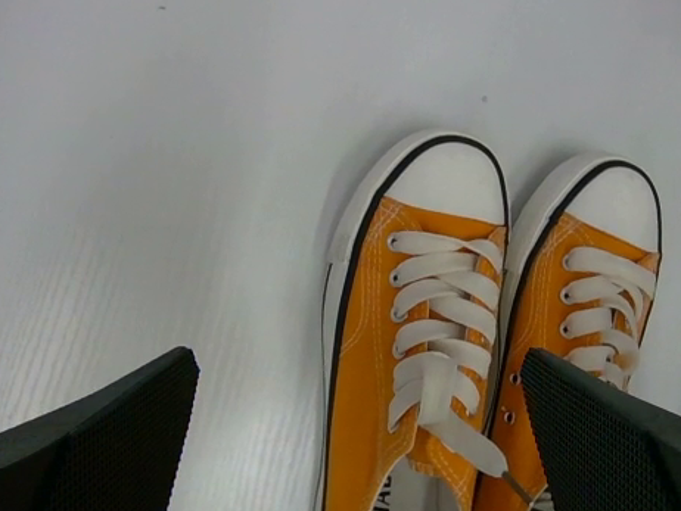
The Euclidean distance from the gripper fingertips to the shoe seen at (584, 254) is 17.9 cm.
